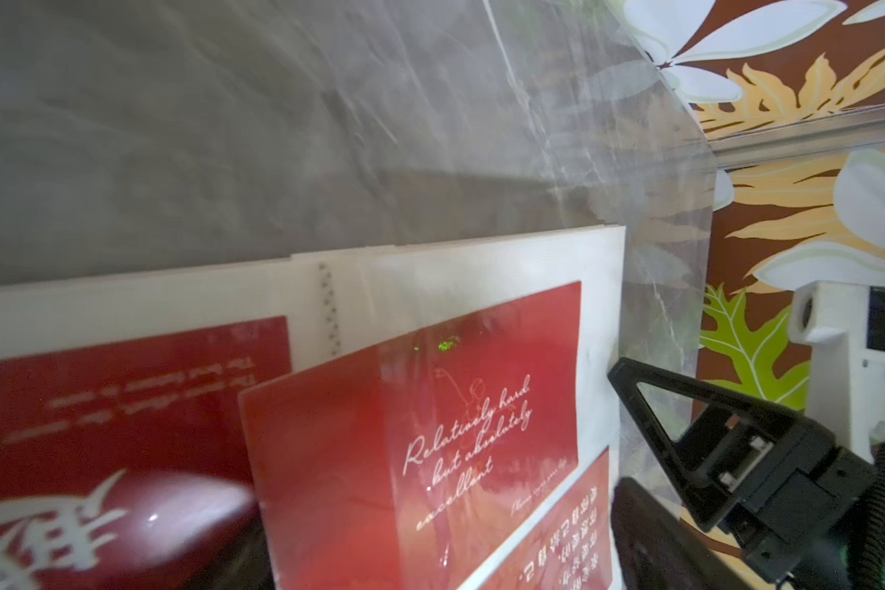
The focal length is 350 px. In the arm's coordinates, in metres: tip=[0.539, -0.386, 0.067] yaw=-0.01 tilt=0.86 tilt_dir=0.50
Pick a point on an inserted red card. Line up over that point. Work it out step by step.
Inserted red card: pixel (413, 444)
Spot straight below the gripper: (418, 473)
Offset right in the image ≈ -0.001 m
Offset up in the image ≈ 0.009 m
Image right, in the arm's axes = (cos(yaw), sin(yaw)) = (cos(-0.01), sin(-0.01)) = (1.000, -0.010)
Image up, in the arm's axes = (-sin(yaw), cos(yaw)) = (0.010, 1.000)
Move = offset right × image right + offset up × image up = -0.001 × (1.000, -0.010) + 0.009 × (0.010, 1.000) = (-0.001, 0.009) m
New position = tip + move = (0.539, -0.386) + (-0.001, 0.009) = (0.538, -0.377) m
Length of the move = √((-0.001)² + 0.009²) = 0.009 m
Lined up to begin with (within 0.02 m)? 0.009 < 0.02, so yes
